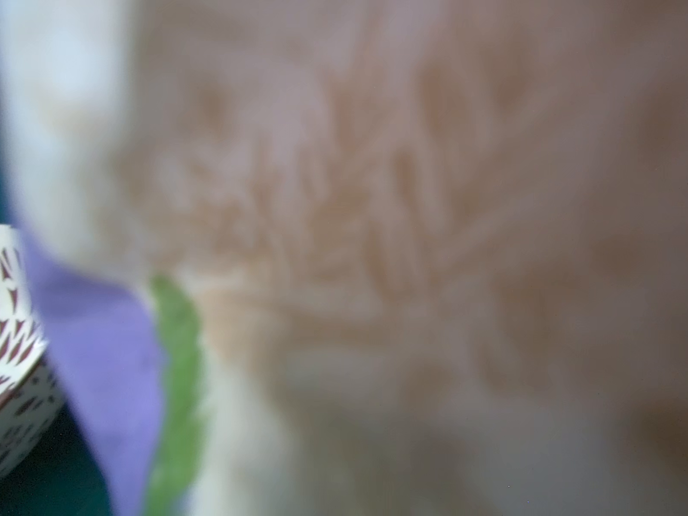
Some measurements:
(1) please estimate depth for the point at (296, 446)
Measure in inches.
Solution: about 3.0 in
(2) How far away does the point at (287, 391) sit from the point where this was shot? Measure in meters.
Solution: about 0.081 m
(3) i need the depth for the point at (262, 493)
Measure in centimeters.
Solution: about 5.9 cm
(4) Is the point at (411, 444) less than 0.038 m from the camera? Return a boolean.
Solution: false
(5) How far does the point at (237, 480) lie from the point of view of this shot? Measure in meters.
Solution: about 0.068 m
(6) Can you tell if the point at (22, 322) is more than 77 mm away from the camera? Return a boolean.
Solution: true
